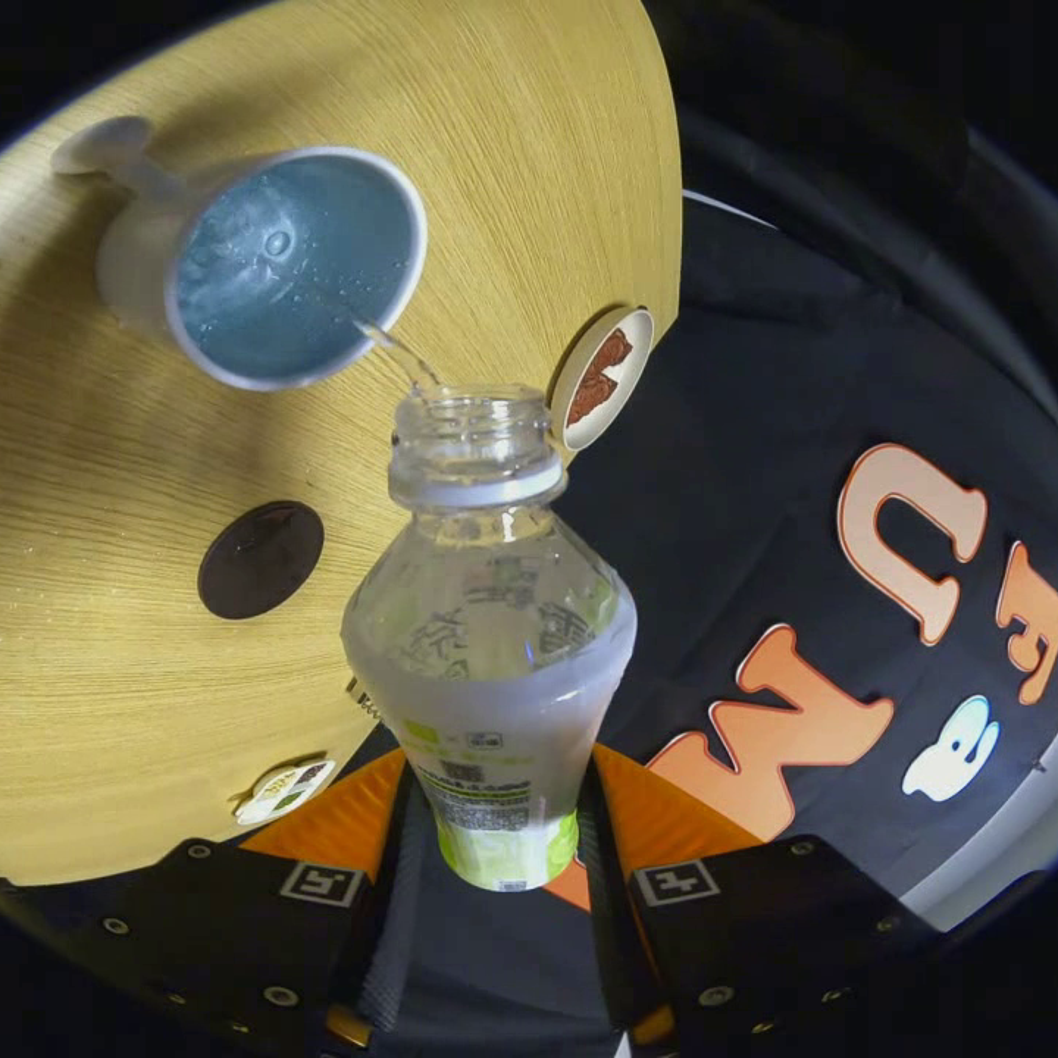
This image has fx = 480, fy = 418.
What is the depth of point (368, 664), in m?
0.086
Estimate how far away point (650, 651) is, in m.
0.637
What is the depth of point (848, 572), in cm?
59.2
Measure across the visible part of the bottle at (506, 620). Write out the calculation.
Actual span: about 5.7 cm
Opposite edges: (348, 601), (635, 636)
Span in pixels = sqrt((635 - 348)^2 + (636 - 601)^2) = 289 px
